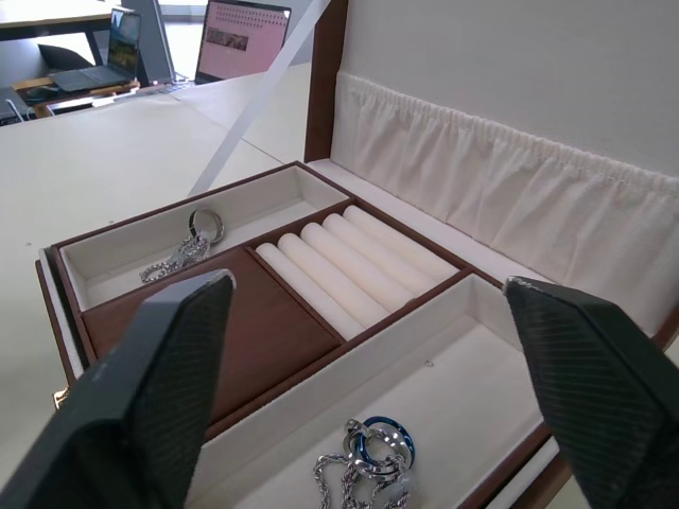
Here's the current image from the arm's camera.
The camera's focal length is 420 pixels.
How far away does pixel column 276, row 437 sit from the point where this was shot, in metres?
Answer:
0.148 m
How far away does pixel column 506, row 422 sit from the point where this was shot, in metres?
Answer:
0.159 m
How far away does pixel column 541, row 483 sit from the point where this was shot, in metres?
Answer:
0.114 m
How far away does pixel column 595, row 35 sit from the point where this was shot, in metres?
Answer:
0.155 m
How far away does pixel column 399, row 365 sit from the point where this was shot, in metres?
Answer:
0.179 m
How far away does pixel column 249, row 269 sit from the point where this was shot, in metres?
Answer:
0.191 m
